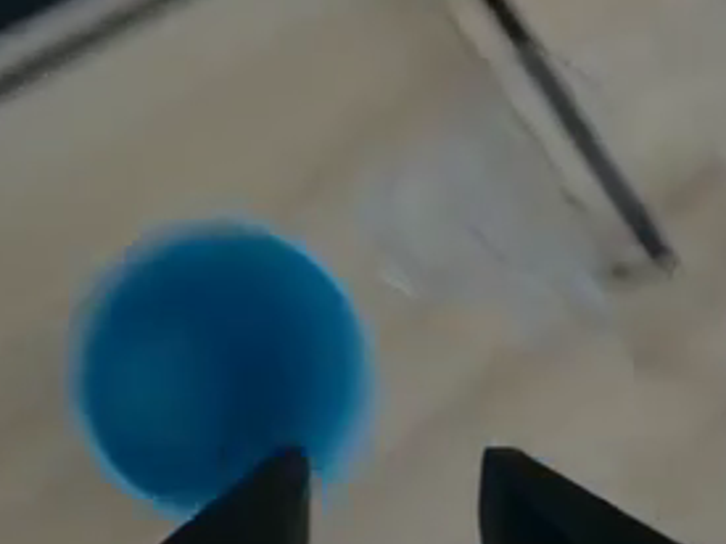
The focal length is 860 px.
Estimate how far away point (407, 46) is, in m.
0.364
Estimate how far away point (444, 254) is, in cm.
35.8
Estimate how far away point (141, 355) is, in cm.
22.7
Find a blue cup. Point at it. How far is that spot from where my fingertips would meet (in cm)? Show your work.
Where the fingertips would meet: pixel (406, 497), depth ≈ 11.0 cm
Blue cup: pixel (220, 341), depth ≈ 23.6 cm
Ahead = object depth - fingertip depth = 23.6 - 11.0 = 12.6 cm
Right of the fingertips ≈ -4.0 cm
Down from the fingertips ≈ -2.1 cm
Straight-line distance = √(ahead² + right² + down²) = √(12.6² + (-4.0)² + (-2.1)²) = 13.4 cm
